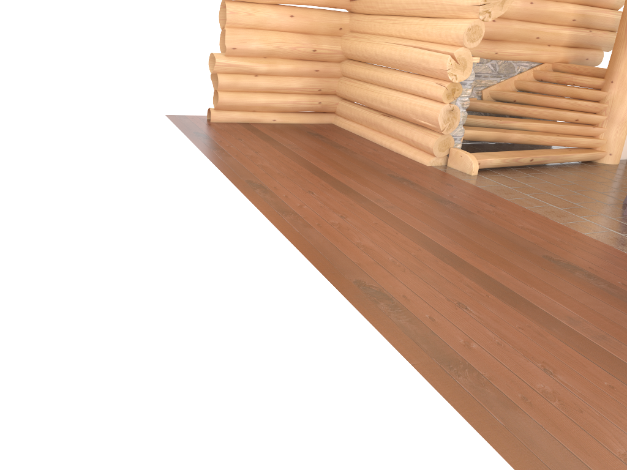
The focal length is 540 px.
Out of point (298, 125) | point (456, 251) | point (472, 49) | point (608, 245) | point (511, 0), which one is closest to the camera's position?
point (456, 251)

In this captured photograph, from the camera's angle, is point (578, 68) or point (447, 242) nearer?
point (447, 242)

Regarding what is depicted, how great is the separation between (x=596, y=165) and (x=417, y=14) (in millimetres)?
3779

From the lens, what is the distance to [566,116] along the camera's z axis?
29.0ft

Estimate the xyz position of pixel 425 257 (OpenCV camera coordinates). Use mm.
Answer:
(959, 191, 4636)

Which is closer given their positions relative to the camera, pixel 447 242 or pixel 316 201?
pixel 447 242

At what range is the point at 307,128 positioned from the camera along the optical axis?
961 centimetres

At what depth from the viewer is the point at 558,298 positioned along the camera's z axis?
4115mm

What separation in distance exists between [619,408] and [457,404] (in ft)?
2.97

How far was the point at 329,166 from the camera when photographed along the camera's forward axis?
7.25 meters

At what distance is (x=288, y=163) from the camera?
7214 mm

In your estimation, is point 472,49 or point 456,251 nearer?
point 456,251

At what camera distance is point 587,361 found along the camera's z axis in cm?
333

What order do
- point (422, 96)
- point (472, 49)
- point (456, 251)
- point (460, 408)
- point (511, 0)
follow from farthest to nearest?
point (472, 49), point (422, 96), point (511, 0), point (456, 251), point (460, 408)

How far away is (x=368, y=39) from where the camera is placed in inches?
352

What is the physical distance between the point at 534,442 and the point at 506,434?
0.43 feet

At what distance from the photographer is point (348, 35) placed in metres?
9.63

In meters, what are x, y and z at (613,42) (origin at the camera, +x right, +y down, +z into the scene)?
(5.44, -3.50, 9.86)

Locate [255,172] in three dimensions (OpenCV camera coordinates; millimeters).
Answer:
(-707, -760, 6638)

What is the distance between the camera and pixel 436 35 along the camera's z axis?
7.51 m

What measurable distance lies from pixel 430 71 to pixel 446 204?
2441mm

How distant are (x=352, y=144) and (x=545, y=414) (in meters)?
6.30

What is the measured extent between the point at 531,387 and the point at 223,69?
24.8ft
